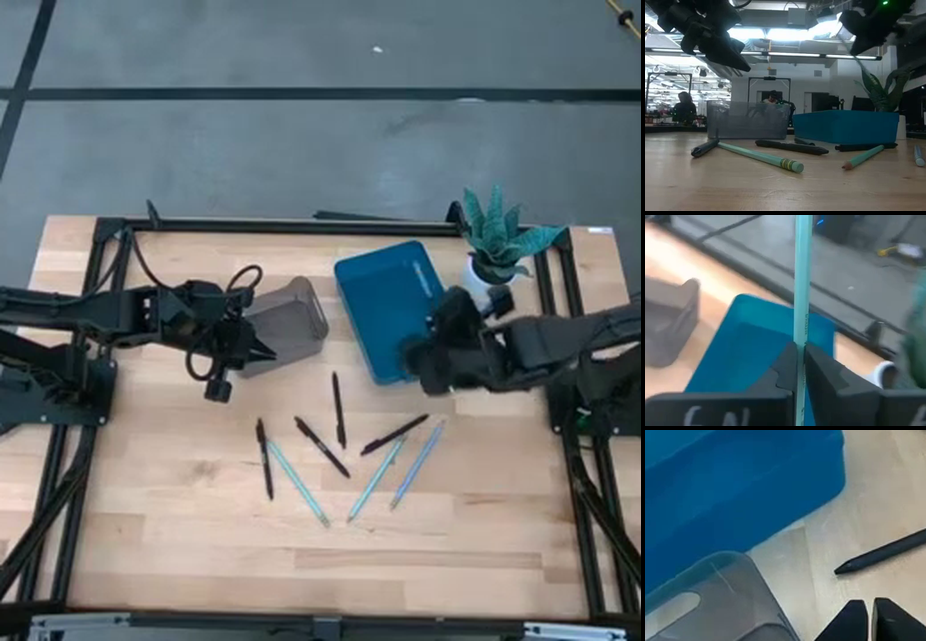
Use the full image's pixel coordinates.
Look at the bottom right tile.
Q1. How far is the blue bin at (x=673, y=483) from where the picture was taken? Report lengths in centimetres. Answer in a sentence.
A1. The blue bin at (x=673, y=483) sits 40.6 centimeters from the camera.

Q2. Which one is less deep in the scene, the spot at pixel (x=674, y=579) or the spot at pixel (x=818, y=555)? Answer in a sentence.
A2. Between the spot at pixel (x=674, y=579) and the spot at pixel (x=818, y=555), the one more in the foreground is the spot at pixel (x=674, y=579).

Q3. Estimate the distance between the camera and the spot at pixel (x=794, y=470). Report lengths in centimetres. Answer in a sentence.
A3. The range from the camera to the spot at pixel (x=794, y=470) is 28.7 centimeters.

